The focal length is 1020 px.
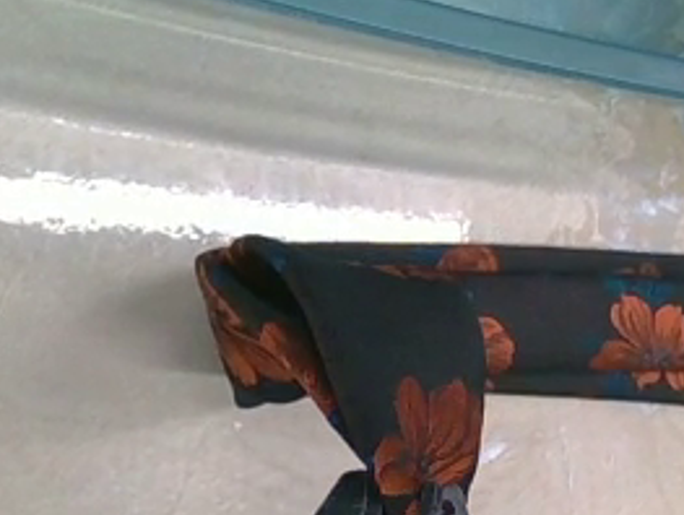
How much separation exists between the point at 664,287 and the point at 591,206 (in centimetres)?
3.8

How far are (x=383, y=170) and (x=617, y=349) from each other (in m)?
0.098

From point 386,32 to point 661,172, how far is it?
16.8 cm

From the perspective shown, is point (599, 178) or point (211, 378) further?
point (599, 178)

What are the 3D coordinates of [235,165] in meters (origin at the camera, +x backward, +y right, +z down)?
(-0.298, -0.030, -0.026)

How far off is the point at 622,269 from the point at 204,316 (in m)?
0.143

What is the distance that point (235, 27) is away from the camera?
0.989 feet

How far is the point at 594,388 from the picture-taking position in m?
0.331

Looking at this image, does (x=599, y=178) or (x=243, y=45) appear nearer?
(x=243, y=45)

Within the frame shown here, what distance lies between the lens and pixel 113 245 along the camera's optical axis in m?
0.282

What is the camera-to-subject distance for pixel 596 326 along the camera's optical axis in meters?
0.326

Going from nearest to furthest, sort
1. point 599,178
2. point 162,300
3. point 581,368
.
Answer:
point 162,300
point 581,368
point 599,178

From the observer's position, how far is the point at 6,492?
266mm

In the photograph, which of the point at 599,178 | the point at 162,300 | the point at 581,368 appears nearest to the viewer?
the point at 162,300

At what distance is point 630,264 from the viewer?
0.342 meters

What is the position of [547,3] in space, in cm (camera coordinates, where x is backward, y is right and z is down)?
(-34.6, 7.0, -8.6)

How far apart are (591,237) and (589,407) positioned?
0.058 metres

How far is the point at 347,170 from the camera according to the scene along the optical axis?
0.312 m

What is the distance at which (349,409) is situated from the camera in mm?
145

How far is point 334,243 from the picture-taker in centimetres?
30.7

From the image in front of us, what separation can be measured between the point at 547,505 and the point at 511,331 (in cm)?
6.4

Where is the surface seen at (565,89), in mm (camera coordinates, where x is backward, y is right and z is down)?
(-346, 77, -57)
